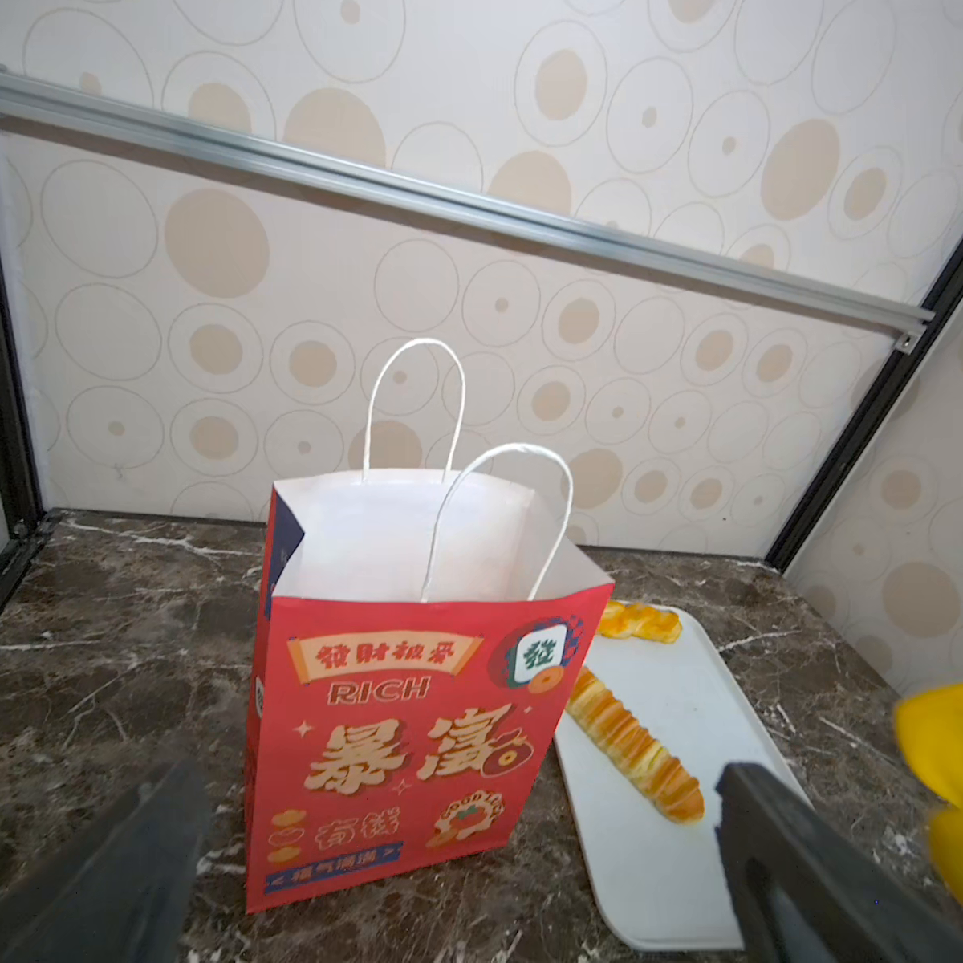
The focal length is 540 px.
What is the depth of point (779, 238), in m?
0.711
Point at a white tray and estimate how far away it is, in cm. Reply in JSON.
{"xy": [655, 864], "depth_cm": 47.6}
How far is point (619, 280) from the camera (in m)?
0.703
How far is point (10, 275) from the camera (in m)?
0.563
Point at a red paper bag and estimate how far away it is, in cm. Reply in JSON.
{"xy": [430, 607], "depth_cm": 28.7}
